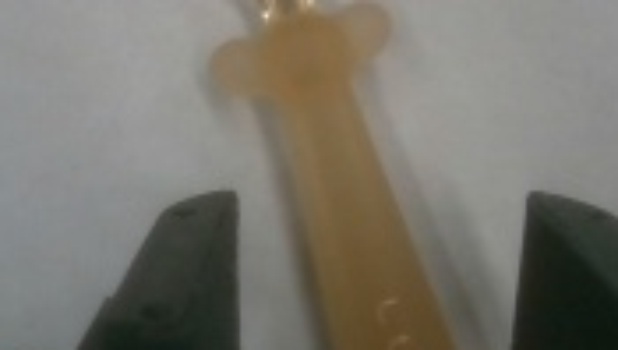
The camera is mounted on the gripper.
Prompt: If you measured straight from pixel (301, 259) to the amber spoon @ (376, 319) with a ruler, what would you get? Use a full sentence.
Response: Going straight from pixel (301, 259) to the amber spoon @ (376, 319) covers 1.9 centimeters.

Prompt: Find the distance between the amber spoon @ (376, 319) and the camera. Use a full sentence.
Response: Seen from the camera, the amber spoon @ (376, 319) lies at a depth of 10.7 centimeters.

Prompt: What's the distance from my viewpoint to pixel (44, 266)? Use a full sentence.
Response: The camera is separated from pixel (44, 266) by 12.0 centimeters.

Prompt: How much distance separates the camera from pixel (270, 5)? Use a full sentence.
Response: The estimated depth of pixel (270, 5) from the camera is 12.4 centimeters.

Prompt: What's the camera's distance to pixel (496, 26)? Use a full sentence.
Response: Pixel (496, 26) sits 12.6 centimeters from the camera.

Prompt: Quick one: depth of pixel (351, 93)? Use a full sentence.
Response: The depth of pixel (351, 93) is 11.4 centimeters.

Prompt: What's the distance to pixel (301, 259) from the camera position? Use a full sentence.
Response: From the viewpoint of this photo, pixel (301, 259) is 12.1 centimeters away.

